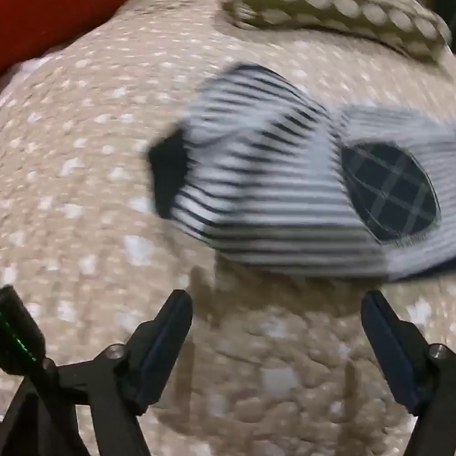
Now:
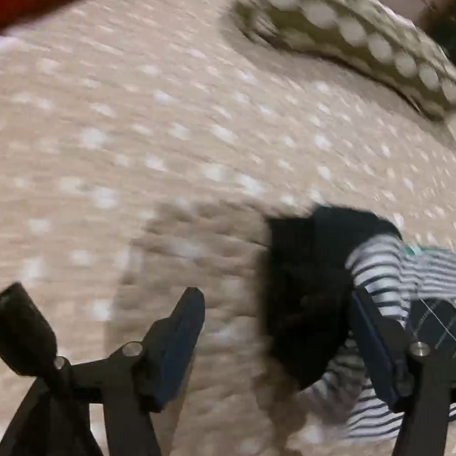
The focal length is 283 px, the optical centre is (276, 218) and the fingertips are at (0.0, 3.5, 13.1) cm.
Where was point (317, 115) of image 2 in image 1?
[295, 60]
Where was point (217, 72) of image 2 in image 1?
[210, 47]
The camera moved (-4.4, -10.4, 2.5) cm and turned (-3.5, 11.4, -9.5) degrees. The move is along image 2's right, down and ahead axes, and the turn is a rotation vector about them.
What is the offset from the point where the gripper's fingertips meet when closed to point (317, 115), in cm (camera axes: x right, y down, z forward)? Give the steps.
In image 1: (295, 60)
Lens distortion: too large to triangulate
Depth by eye ≈ 26.8 cm
Right of the camera ≈ 4.1 cm
Down from the camera ≈ -10.3 cm
Offset = (right, down, depth) - fingertips = (4.1, -10.3, 26.8) - (0.0, 3.5, 13.1) = (4.1, -13.8, 13.7) cm
Would the fingertips close on that exact spot? no
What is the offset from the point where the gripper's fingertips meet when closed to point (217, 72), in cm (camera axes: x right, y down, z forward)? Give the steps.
In image 1: (210, 47)
Lens distortion: too large to triangulate
Depth by eye ≈ 24.2 cm
Right of the camera ≈ -5.7 cm
Down from the camera ≈ -14.1 cm
Offset = (right, down, depth) - fingertips = (-5.7, -14.1, 24.2) - (0.0, 3.5, 13.1) = (-5.7, -17.6, 11.1) cm
Would the fingertips close on that exact spot? no
